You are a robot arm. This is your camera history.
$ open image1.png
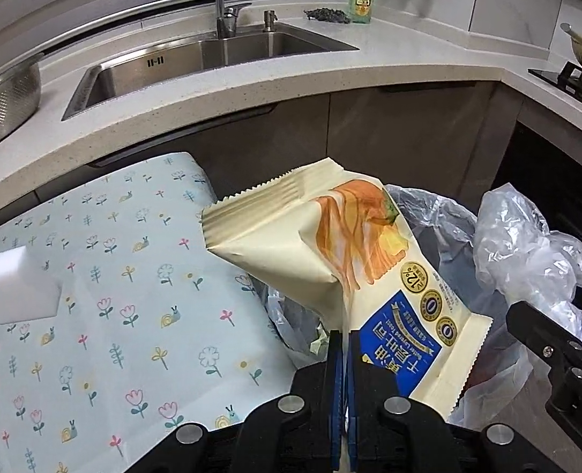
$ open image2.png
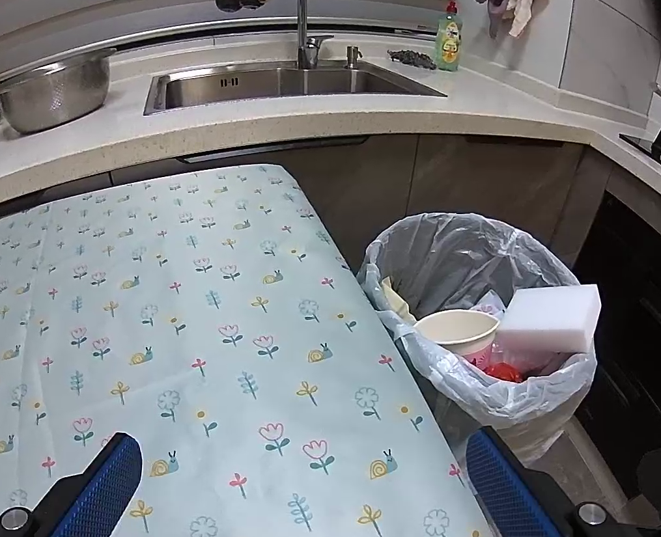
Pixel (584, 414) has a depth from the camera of 94 cm.
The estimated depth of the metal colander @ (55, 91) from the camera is 54 cm.
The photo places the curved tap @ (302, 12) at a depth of 85 cm.
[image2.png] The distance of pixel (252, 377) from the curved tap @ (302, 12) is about 92 cm.
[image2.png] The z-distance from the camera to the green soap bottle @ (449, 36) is 98 cm.
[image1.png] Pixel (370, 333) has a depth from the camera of 13 cm.
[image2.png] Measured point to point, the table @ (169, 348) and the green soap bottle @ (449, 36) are 112 cm apart.
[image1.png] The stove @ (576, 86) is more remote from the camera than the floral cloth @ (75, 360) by 38 cm.
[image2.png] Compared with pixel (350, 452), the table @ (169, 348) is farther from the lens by 6 cm.
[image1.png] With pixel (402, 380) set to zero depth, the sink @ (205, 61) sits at 68 cm.
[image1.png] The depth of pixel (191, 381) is 21 cm.
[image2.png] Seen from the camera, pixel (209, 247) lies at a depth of 39 cm.
